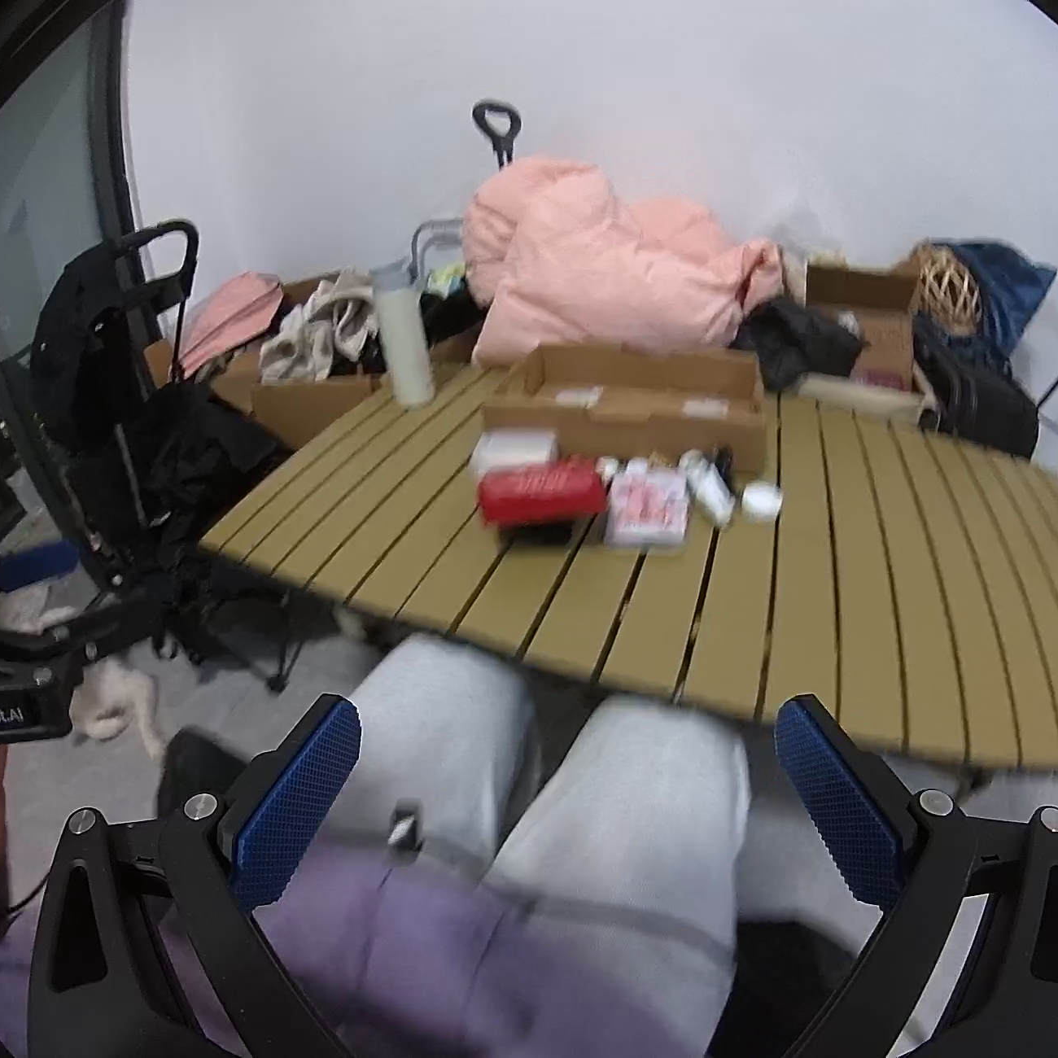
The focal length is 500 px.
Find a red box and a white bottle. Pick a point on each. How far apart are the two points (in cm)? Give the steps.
Red box: pixel (538, 494), depth: about 39.7 cm
White bottle: pixel (403, 336), depth: about 64.3 cm
Gap across the image: about 33.8 cm
Depth gap = 64.3 - 39.7 = 24.6 cm
Straight-line distance = sqrt(gap across the image^2 + depth gap^2) = sqrt(33.8^2 + 24.6^2) = 41.8 cm
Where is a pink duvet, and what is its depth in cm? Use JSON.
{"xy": [566, 262], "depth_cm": 65.5}
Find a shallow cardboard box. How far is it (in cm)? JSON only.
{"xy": [638, 387], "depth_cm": 69.1}
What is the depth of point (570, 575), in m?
0.42
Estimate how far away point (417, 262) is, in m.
1.21
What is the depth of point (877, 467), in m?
0.53
